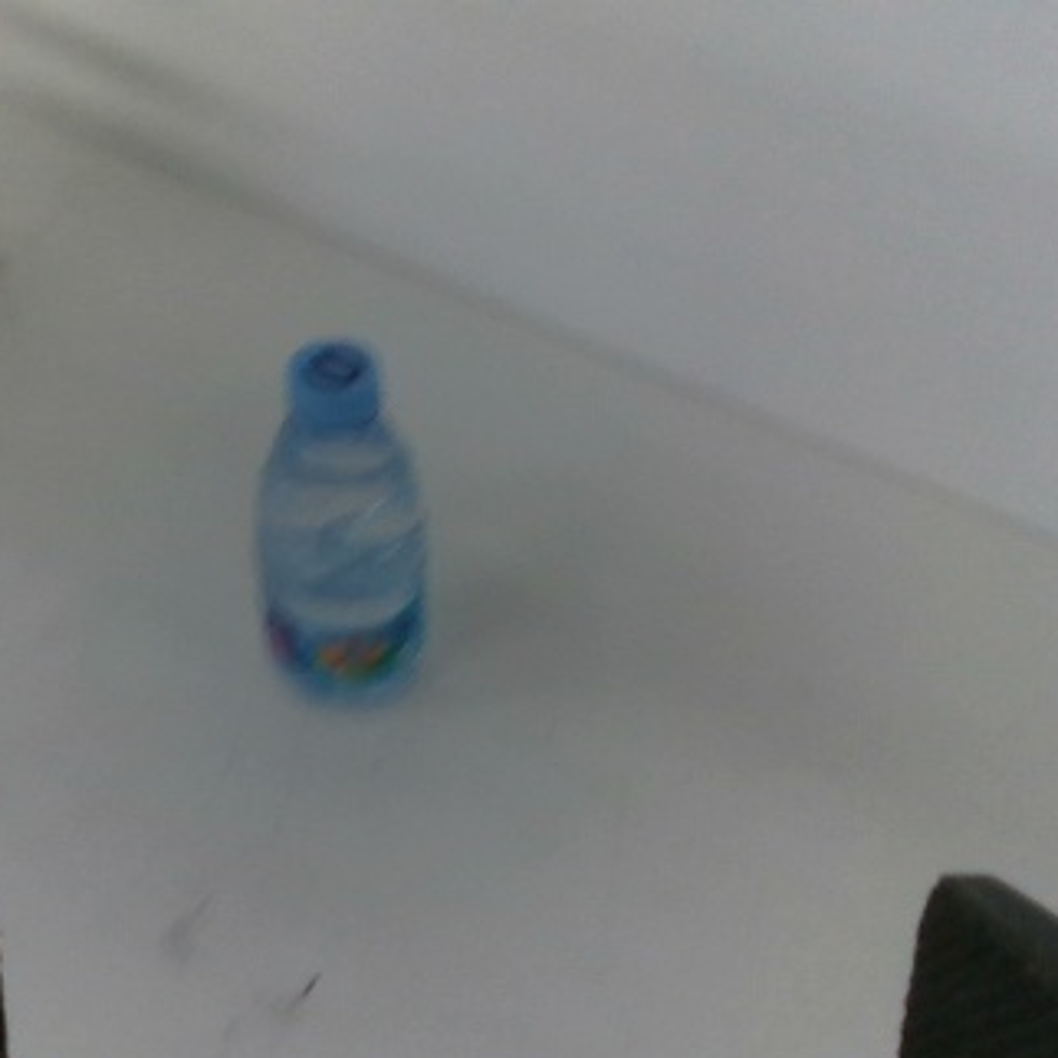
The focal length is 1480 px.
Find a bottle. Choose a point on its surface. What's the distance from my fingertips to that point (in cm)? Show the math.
Where the fingertips would meet: at (445, 999), depth ≈ 11.9 cm
Bottle: at (343, 520), depth ≈ 50.4 cm
Forward = object depth − fingertip depth = 50.4 − 11.9 = 38.5 cm
Right of the fingertips ≈ -1.1 cm
Down from the fingertips ≈ -5.9 cm
Distance = √(forward² + right² + down²) = √(38.5² + (-1.1)² + (-5.9)²) = 39.0 cm
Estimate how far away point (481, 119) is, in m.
0.678
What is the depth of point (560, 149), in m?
0.665
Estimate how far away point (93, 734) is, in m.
0.579
